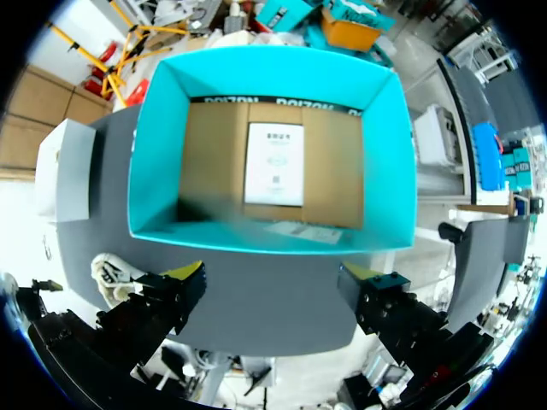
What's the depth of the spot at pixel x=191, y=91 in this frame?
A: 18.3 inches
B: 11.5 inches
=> B
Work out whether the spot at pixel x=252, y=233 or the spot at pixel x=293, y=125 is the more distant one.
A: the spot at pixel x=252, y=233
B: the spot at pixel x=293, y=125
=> B
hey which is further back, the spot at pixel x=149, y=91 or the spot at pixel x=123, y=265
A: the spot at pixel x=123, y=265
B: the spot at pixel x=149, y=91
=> A
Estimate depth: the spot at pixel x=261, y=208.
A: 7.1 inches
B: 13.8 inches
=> B
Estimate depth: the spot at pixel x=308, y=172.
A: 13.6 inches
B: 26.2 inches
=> A
